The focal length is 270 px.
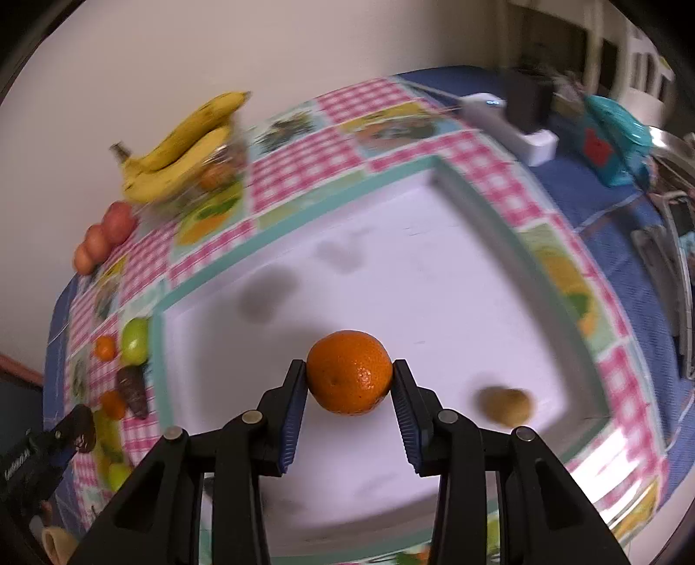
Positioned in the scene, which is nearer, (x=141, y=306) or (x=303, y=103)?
(x=141, y=306)

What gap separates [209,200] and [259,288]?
0.578ft

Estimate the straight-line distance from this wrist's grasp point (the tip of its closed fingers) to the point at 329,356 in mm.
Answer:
29

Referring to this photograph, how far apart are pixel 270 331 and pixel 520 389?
6.97 inches

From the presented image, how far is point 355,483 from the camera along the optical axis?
136 millimetres

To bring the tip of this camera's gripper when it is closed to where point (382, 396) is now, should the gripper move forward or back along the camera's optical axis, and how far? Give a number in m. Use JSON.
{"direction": "back", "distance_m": 0.024}

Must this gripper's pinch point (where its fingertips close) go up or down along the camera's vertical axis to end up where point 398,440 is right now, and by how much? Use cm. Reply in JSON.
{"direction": "down", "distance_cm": 4.7}

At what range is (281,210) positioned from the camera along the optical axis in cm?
23.4

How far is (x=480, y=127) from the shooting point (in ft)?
0.724

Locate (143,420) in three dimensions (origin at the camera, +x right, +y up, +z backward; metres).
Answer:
(-0.211, -0.126, -0.196)

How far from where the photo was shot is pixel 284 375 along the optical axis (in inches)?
6.91

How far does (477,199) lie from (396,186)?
0.067 m

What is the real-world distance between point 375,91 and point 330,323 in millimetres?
352

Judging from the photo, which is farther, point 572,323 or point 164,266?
point 164,266

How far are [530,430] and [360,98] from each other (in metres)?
0.419

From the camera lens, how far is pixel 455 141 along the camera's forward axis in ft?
0.703

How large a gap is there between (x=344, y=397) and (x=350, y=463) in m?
0.076

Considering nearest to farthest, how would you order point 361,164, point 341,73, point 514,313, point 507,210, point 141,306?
point 514,313 → point 507,210 → point 361,164 → point 141,306 → point 341,73

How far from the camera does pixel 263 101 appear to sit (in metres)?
0.330

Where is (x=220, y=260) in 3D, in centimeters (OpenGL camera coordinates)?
(-10.3, 3.2, -20.1)

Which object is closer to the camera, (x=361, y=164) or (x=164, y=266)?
(x=361, y=164)

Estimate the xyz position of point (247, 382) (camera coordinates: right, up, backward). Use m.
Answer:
(-0.073, -0.062, -0.181)

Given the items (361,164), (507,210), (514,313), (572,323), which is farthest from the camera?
(361,164)

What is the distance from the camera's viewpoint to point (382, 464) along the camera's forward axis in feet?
0.450

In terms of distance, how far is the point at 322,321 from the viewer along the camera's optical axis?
184mm

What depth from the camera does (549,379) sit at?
0.127m

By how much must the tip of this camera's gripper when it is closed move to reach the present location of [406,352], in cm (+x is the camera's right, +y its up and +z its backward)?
(3.6, 0.3, -3.2)
